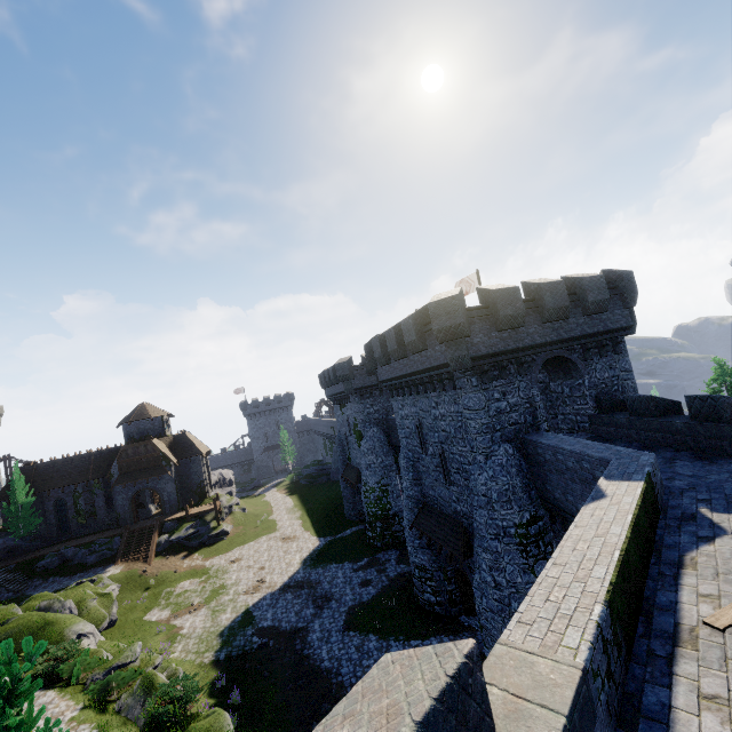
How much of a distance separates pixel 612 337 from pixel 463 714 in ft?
66.3

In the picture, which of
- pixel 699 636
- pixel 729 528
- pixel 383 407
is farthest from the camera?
pixel 383 407

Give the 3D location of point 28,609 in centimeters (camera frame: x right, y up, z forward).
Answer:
(-2519, -1812, 2728)

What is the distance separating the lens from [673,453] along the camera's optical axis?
13.0m

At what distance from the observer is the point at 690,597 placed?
5.97 meters

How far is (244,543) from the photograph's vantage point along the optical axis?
39719 millimetres

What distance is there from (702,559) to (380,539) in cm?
2905

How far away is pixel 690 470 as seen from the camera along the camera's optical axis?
1116 cm

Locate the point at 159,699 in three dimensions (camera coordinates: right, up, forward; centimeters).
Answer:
(-896, -1447, 1588)

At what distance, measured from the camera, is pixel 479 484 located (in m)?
15.9

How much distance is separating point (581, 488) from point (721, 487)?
363cm

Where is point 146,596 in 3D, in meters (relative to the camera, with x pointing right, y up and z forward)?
(-18.68, -19.66, 31.22)

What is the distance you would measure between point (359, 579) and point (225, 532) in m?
21.1

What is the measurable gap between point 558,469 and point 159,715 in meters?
18.8

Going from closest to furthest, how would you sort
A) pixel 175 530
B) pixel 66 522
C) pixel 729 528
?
pixel 729 528
pixel 175 530
pixel 66 522

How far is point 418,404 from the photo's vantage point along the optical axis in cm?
2111

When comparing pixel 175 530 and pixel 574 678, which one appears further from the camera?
pixel 175 530

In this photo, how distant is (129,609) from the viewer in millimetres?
29531

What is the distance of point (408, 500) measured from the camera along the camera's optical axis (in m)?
23.6

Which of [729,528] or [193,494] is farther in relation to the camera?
[193,494]

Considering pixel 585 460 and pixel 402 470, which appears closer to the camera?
pixel 585 460

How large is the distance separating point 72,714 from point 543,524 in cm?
2251

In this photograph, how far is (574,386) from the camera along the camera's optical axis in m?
18.4
